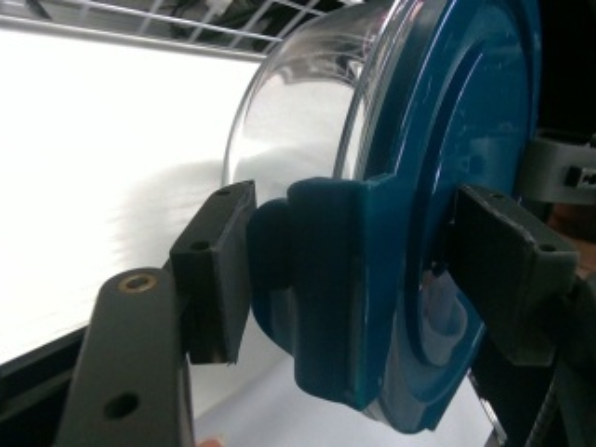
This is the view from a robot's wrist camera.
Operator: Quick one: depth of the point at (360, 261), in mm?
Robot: 87 millimetres.
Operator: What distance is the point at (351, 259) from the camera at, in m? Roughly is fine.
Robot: 0.09 metres.
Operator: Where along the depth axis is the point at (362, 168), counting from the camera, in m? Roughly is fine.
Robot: 0.09 metres.
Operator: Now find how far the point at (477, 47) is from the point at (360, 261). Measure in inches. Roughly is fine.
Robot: 3 inches.
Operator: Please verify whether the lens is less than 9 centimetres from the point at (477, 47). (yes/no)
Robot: No.
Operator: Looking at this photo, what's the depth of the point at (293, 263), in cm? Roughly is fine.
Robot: 10 centimetres.
